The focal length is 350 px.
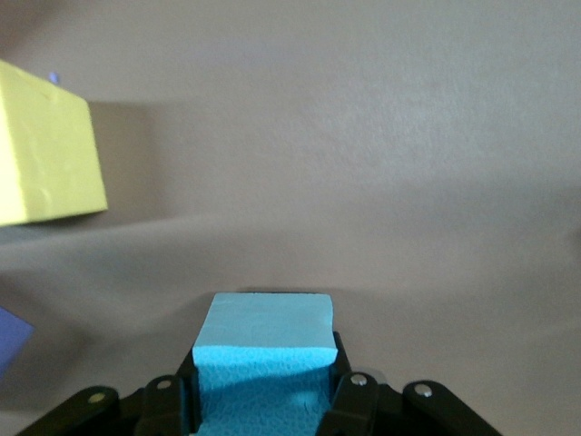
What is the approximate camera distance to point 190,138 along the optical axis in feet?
0.62

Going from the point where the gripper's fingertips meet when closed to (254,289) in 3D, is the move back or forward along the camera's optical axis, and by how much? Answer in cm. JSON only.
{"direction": "forward", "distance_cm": 3.4}

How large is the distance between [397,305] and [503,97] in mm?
131

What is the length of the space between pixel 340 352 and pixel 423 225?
0.10 metres

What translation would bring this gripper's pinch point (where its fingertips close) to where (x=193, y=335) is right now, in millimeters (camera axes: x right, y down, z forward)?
(-45, 6, 35)

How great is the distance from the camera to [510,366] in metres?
0.21

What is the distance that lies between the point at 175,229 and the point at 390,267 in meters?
0.12

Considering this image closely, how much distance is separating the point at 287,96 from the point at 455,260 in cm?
13.2

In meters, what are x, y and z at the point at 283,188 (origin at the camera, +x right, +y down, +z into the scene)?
(-0.005, -0.017, 0.193)

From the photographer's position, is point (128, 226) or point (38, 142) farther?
point (128, 226)

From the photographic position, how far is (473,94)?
193 millimetres

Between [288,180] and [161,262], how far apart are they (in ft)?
0.28

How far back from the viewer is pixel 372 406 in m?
0.10

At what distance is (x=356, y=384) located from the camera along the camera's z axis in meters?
0.11

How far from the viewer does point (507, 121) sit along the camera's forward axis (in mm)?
195

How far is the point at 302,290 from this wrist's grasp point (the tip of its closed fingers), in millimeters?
43

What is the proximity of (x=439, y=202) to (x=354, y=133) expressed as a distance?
0.06 meters

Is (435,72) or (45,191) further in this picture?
(435,72)

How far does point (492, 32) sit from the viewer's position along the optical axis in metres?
0.19

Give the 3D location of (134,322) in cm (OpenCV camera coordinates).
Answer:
(-8.9, 5.8, 19.7)

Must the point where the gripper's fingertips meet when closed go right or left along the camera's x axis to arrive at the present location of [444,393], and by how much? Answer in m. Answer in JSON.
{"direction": "right", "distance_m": 0.057}

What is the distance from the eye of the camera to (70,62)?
18.4 cm

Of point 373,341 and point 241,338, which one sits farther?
point 373,341

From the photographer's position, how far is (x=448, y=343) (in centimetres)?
20.5

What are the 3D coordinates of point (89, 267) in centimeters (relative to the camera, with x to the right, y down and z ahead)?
(-11.3, 2.7, 19.4)
